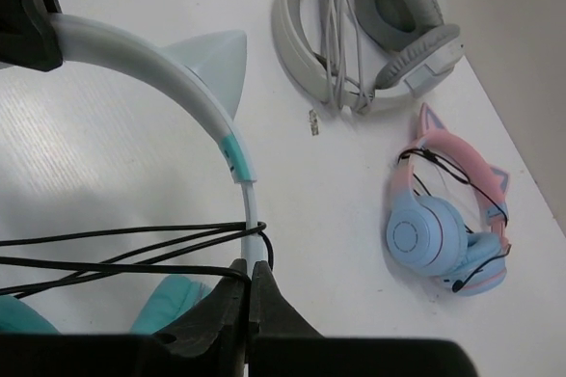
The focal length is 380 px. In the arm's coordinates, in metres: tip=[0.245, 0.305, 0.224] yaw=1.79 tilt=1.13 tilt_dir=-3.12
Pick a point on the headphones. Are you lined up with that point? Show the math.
Headphones: pixel (429, 241)
Where the gripper would land if lowered straight down: (169, 288)
Error right in the image ≈ 0.245 m
Error up in the image ≈ 0.049 m
Image right, in the arm's axes = (cos(yaw), sin(yaw)) = (cos(1.79), sin(1.79)) = (-0.217, 0.976)
Image up, in the arm's axes = (-sin(yaw), cos(yaw)) = (-0.976, -0.217)
Move = error right × image right + error up × image up = 0.245 × (-0.217, 0.976) + 0.049 × (-0.976, -0.217) = (-0.101, 0.228) m
New position = tip + move = (0.245, 0.305) + (-0.101, 0.228) = (0.144, 0.533) m
Length of the move = √((-0.101)² + 0.228²) = 0.249 m
Lined up (within 0.02 m)? 0.249 ≥ 0.02, so no
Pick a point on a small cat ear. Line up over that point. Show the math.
Small cat ear: pixel (429, 121)
Where the gripper would land if lowered straight down: (169, 288)
Error right in the image ≈ 0.303 m
Error up in the image ≈ 0.210 m
Image right, in the arm's axes = (cos(yaw), sin(yaw)) = (cos(1.79), sin(1.79)) = (-0.217, 0.976)
Image up, in the arm's axes = (-sin(yaw), cos(yaw)) = (-0.976, -0.217)
Move = error right × image right + error up × image up = 0.303 × (-0.217, 0.976) + 0.210 × (-0.976, -0.217) = (-0.271, 0.250) m
New position = tip + move = (0.245, 0.305) + (-0.271, 0.250) = (-0.026, 0.555) m
Length of the move = √((-0.271)² + 0.250²) = 0.369 m
Already lined up (within 0.02 m)? 0.369 ≥ 0.02, so no
